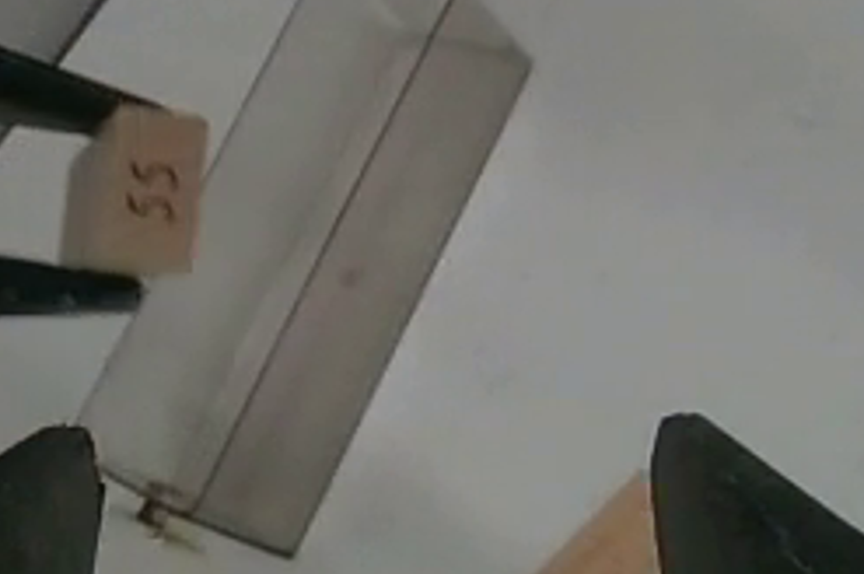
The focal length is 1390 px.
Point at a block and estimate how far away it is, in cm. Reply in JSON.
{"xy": [131, 187], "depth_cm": 21.7}
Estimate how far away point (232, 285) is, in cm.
58.0
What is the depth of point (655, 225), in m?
0.493
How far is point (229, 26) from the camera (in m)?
0.671
